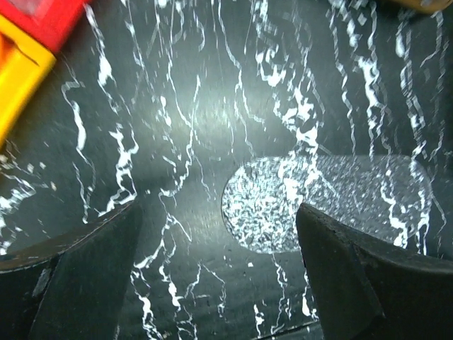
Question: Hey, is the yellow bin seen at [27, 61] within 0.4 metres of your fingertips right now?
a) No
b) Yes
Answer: b

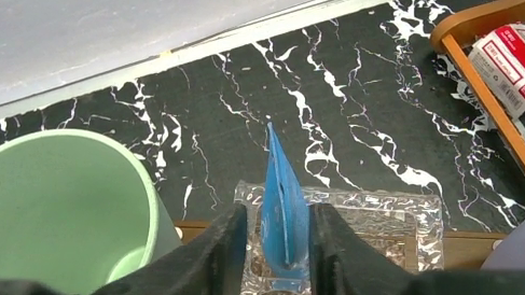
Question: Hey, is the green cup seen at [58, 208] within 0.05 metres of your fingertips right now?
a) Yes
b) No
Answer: b

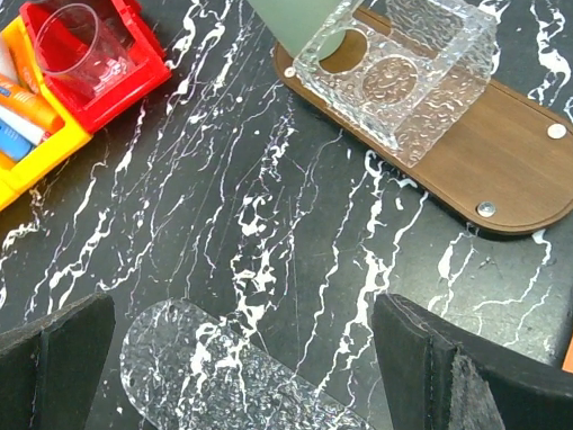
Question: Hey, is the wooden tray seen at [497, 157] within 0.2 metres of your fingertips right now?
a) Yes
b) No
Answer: b

